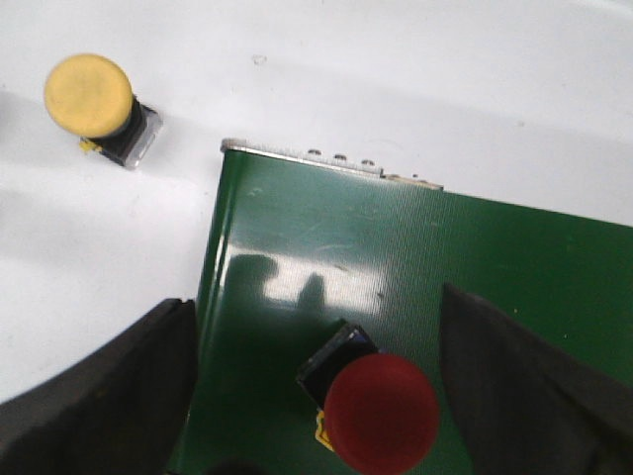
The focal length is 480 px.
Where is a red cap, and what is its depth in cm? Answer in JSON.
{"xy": [381, 408], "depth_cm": 16.7}
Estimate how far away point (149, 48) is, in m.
0.30
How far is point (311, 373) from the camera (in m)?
0.22
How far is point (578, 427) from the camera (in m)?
0.07
